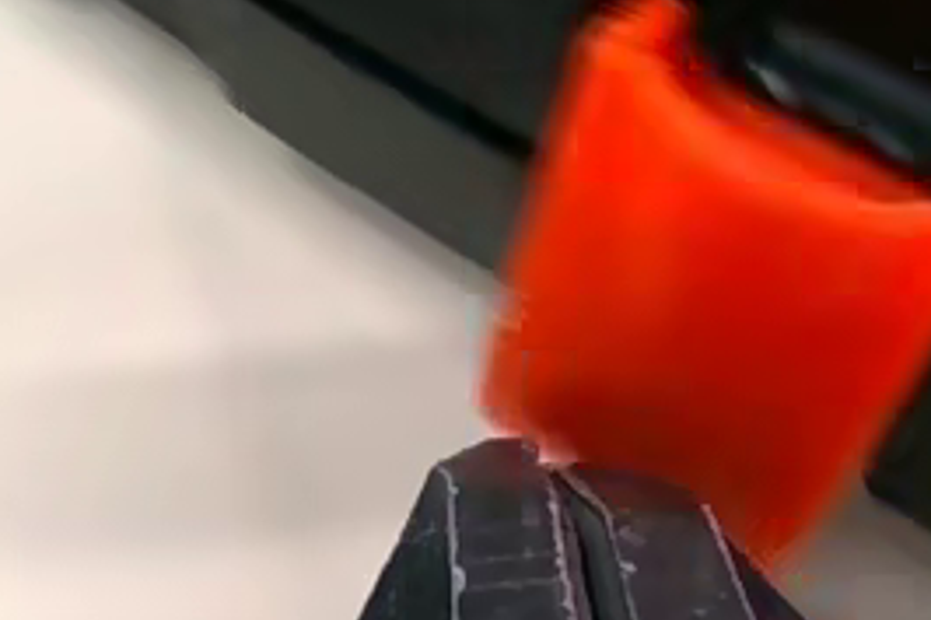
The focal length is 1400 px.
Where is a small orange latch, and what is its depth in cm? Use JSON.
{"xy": [740, 285], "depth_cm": 8.8}
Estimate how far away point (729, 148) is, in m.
0.08
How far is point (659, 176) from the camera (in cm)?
8.6
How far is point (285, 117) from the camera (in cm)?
14.4
